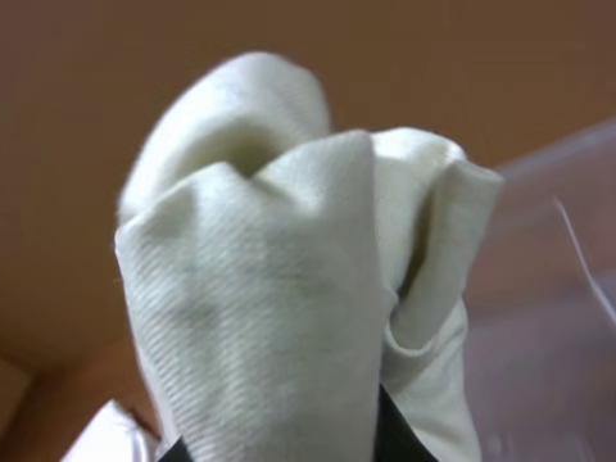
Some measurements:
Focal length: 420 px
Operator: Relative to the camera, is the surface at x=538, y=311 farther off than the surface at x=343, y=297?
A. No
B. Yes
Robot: B
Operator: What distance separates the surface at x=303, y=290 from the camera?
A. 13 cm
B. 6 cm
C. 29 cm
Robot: B
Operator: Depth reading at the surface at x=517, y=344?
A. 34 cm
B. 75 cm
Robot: A
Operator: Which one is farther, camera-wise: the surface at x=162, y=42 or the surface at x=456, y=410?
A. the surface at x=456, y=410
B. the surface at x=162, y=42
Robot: B
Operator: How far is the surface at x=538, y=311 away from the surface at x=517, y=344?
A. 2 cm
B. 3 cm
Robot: B
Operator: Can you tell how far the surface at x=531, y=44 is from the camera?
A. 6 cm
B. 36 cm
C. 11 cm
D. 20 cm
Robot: B
